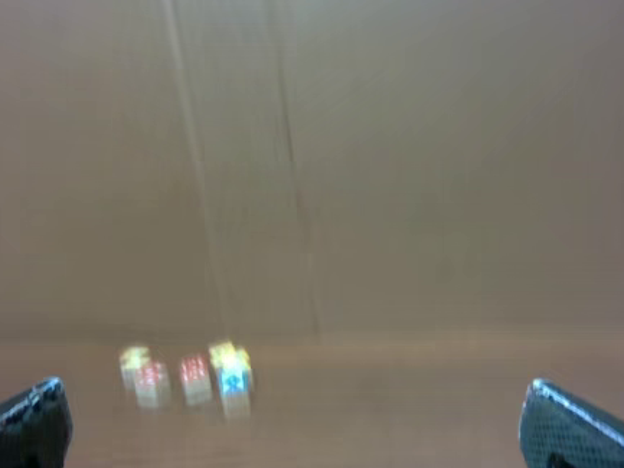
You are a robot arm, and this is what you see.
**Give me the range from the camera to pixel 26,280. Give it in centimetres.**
79.9 centimetres

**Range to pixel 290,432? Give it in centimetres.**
47.6 centimetres

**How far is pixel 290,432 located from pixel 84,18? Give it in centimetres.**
61.2 centimetres

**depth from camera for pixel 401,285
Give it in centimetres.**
63.8 centimetres

